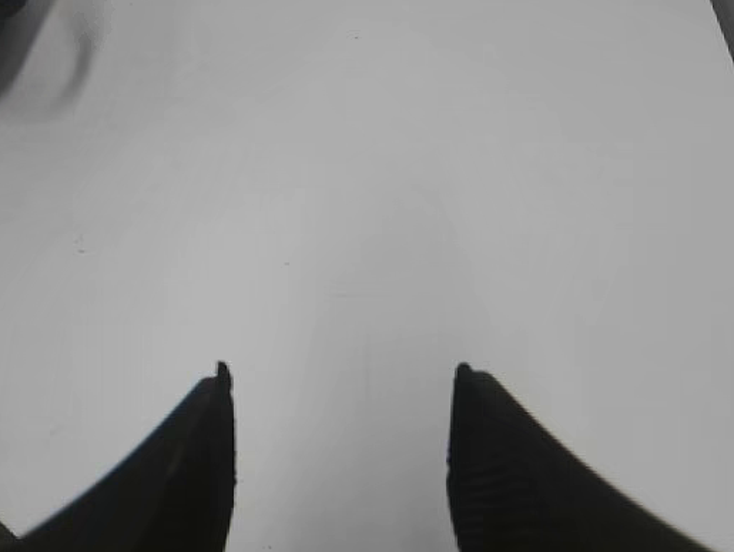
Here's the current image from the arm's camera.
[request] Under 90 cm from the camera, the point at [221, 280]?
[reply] yep
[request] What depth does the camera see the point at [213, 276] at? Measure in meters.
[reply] 0.394 m
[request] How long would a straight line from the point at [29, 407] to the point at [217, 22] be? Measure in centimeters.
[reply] 31.2 cm
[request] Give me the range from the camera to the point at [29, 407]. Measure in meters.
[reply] 0.343 m
